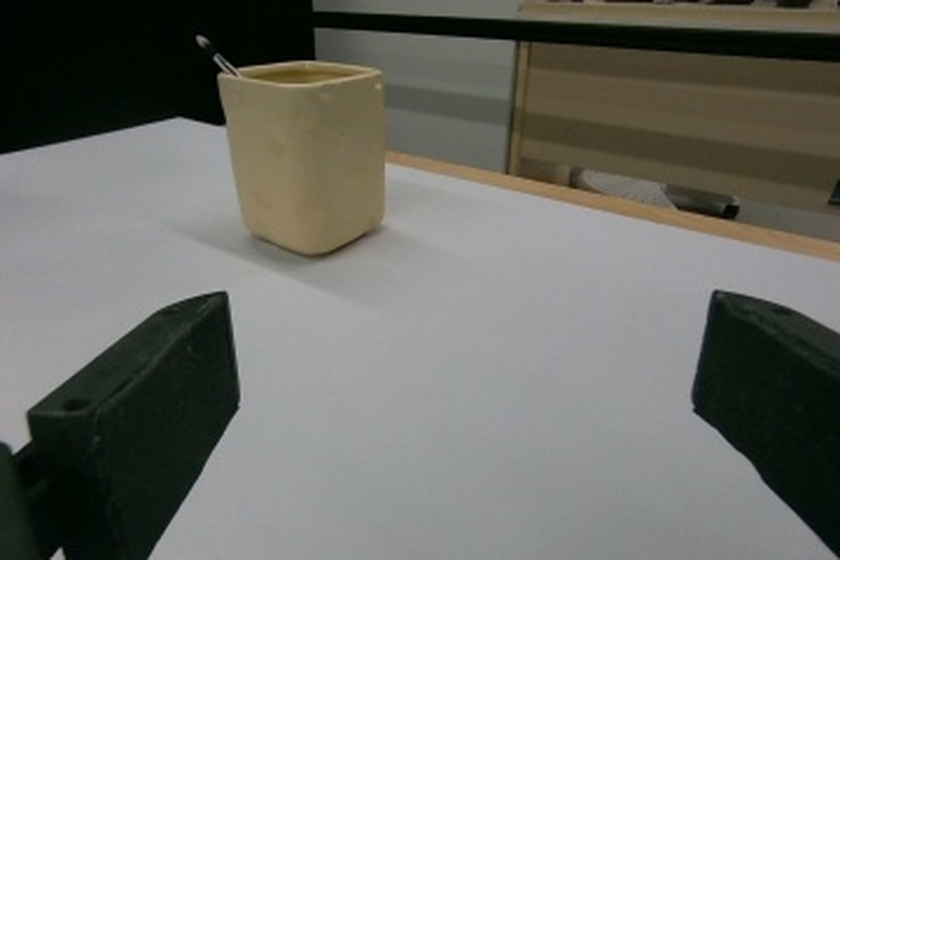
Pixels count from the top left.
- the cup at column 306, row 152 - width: 9.7 cm.
